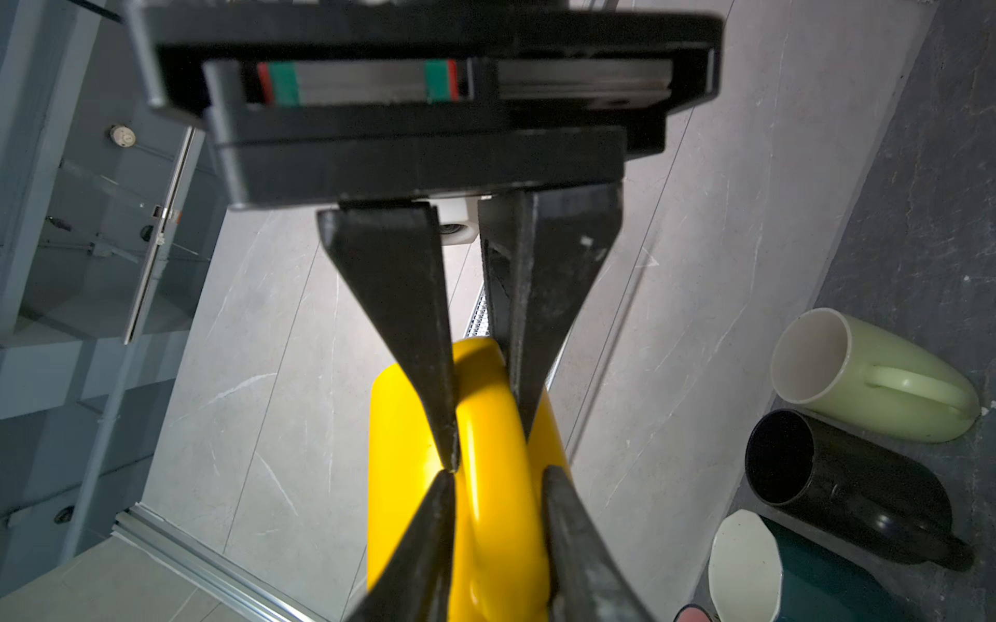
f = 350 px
Which way must you shift to be aligned with the black mug near (x=835, y=480): left or right?
Answer: right
Is the light green mug near (x=852, y=372) positioned less than 500 mm from the arm's fingertips?
Answer: yes
Is the black mug near (x=835, y=480) still farther away than 150 mm along the line the tool tip is pointing?
Answer: no
